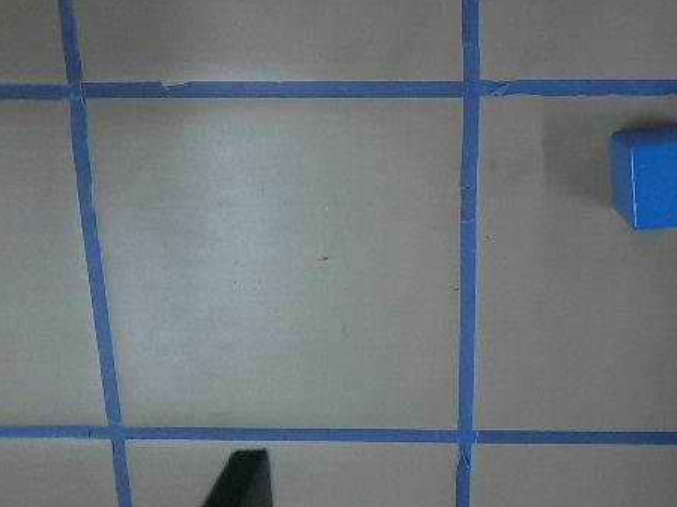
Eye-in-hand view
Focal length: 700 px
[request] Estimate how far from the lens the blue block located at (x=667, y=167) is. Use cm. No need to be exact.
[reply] It's about 39 centimeters away.
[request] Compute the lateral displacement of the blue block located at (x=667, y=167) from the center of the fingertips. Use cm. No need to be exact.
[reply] Maybe 12 centimeters right.
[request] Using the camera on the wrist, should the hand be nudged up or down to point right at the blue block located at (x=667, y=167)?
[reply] Looks like up.
